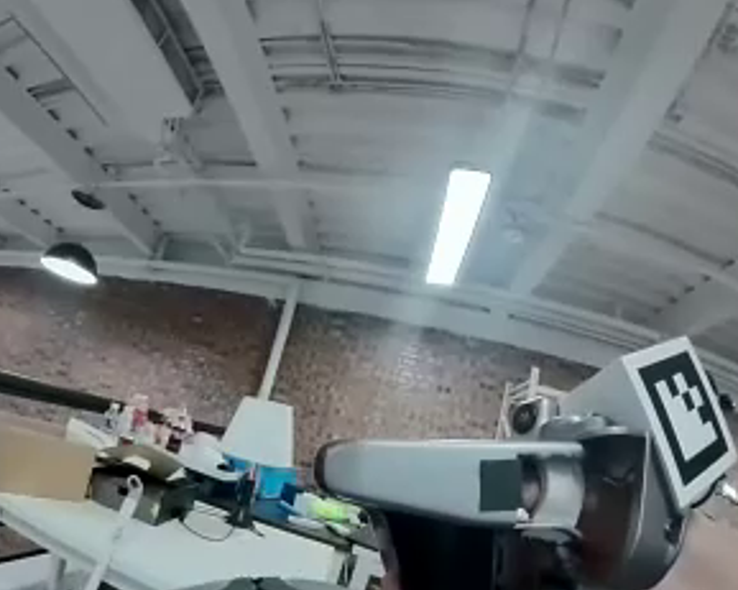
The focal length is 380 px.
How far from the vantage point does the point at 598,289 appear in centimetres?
374.8

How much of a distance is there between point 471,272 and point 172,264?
311.9 centimetres

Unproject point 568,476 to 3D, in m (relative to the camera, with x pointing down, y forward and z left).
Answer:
(0.066, 0.143, -0.083)

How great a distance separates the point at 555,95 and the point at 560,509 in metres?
2.48

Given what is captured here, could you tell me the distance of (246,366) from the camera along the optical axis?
368.2 cm

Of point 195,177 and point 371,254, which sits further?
point 371,254

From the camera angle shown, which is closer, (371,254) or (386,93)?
(386,93)

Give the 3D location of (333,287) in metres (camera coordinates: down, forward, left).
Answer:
(-0.084, 4.015, 0.355)

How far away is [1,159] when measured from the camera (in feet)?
9.70

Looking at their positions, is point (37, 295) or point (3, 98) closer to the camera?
point (3, 98)

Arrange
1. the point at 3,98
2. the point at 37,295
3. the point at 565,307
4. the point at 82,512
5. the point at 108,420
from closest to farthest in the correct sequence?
the point at 82,512
the point at 108,420
the point at 3,98
the point at 565,307
the point at 37,295

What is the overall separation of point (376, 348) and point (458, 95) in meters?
2.27

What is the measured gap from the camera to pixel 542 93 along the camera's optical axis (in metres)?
2.11

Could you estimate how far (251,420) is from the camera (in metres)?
0.97

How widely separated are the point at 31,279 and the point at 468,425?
583.8 centimetres

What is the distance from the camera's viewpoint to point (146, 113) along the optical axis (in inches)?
83.03

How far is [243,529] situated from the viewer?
0.87 metres

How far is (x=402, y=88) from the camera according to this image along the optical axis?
227.7 centimetres

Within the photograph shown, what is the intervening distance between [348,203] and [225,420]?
2.33 meters

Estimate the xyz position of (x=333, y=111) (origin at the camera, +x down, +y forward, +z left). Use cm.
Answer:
(-118.1, 249.9, 18.0)

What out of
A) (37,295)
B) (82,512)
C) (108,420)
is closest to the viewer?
(82,512)

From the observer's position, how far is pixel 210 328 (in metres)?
3.85

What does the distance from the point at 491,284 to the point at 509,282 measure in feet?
0.93
